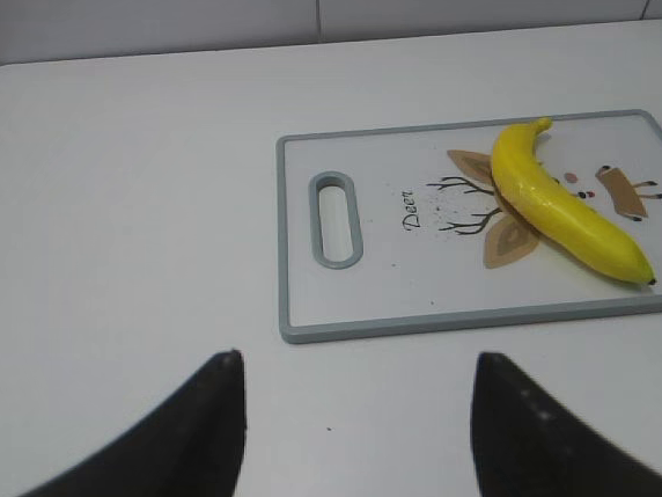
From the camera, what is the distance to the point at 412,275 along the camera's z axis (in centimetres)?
43.5

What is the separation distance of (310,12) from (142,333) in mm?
416

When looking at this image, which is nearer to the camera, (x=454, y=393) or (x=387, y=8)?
(x=454, y=393)

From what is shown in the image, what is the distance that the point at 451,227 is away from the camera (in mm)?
465

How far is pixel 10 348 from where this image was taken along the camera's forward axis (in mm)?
414

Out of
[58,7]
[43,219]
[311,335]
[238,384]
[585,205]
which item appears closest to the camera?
[238,384]

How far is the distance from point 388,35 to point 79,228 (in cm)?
41.2

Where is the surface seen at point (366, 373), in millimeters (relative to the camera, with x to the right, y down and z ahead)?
(24, 86, 389)

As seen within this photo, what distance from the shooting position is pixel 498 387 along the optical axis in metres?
0.101

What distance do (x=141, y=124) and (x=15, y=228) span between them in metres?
0.160

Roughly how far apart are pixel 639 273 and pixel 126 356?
0.370 metres

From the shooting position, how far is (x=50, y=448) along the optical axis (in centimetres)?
36.4

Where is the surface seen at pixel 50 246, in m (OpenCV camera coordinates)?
(-0.230, -0.002, 0.477)

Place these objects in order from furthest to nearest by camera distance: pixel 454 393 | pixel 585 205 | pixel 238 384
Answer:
pixel 585 205 → pixel 454 393 → pixel 238 384

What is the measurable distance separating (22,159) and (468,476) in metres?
0.484

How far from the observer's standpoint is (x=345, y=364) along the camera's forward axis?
0.394 meters

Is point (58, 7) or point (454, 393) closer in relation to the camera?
point (454, 393)

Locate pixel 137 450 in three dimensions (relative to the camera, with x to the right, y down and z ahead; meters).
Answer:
(-0.027, 0.028, 0.081)

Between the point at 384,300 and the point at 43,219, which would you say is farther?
the point at 43,219

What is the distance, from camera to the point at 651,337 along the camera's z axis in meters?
0.399

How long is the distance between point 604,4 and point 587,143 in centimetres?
25.1

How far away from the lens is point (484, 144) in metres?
0.534

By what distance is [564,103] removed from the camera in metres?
0.580
